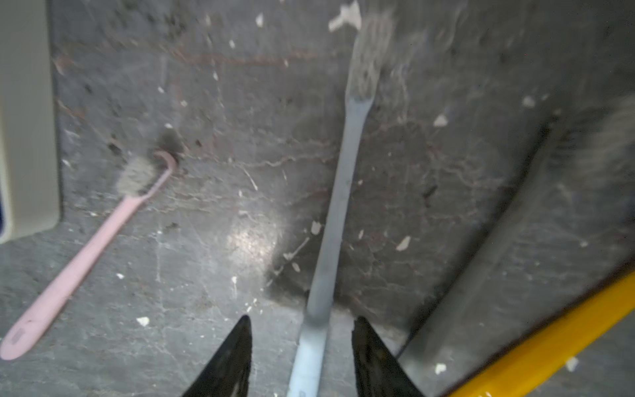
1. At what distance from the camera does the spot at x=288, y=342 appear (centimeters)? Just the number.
11.3
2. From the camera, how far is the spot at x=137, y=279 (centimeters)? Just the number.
11.8
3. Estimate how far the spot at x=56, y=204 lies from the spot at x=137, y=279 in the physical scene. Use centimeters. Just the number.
5.2
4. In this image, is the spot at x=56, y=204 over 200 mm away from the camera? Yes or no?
no
